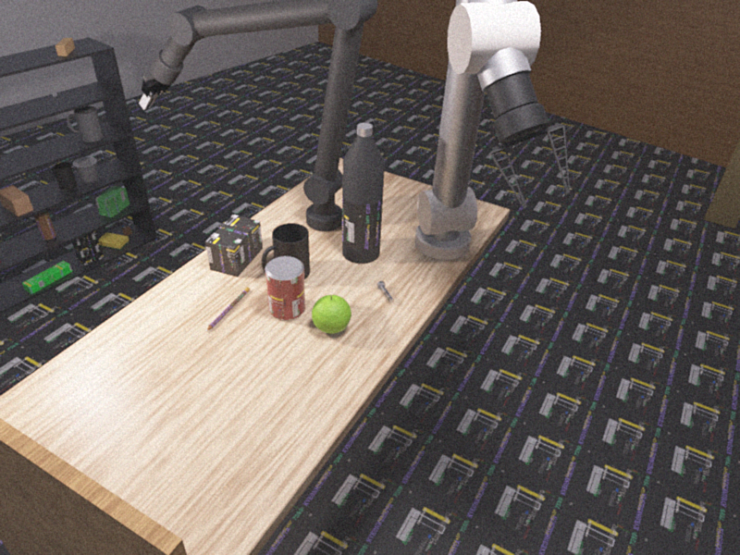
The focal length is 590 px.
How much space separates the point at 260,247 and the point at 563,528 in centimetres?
115.9

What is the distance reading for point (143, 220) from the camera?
2695mm

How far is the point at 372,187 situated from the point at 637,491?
1.27m

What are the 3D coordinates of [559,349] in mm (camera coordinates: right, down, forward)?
(715, 271, 2237)

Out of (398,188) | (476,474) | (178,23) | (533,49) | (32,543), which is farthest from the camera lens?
(476,474)

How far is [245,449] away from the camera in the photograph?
37.08 inches

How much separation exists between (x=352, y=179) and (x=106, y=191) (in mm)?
1713

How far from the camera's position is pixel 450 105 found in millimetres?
1159

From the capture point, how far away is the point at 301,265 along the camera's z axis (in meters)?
1.15

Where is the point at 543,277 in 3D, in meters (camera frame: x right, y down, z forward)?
(0.758, -0.002, 2.586)

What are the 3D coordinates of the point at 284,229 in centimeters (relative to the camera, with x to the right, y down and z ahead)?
(-18.4, -10.3, 127.4)

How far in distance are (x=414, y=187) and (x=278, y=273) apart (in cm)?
62.7

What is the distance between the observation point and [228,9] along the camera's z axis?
1.25m

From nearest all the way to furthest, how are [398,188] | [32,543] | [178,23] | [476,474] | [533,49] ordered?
[533,49] < [32,543] < [178,23] < [398,188] < [476,474]

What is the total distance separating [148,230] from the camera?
2.71 m

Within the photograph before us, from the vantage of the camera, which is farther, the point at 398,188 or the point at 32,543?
the point at 398,188

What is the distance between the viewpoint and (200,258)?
133.3cm

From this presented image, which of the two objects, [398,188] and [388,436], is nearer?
[398,188]

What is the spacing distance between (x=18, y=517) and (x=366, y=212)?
813 mm

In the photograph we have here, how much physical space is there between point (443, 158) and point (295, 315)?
44.6 cm

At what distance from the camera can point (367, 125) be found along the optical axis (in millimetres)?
1183

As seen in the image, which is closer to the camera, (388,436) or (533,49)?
(533,49)

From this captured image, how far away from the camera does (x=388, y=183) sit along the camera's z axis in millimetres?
1631
